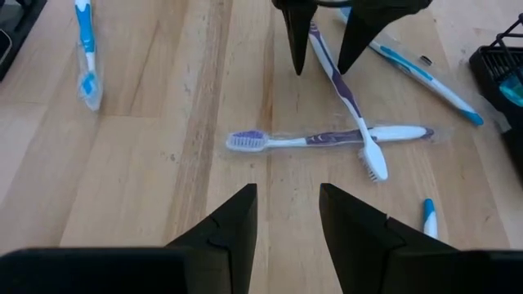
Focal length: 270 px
(1) What is the distance that the fingertips are from the purple toothbrush near 343,93? Round it.
Solution: 17 cm
(2) You're looking through the wrist camera. How would you move to aim straight at the blue toothbrush near 86,49? Round it.
Solution: left 17 cm, then up 6 cm
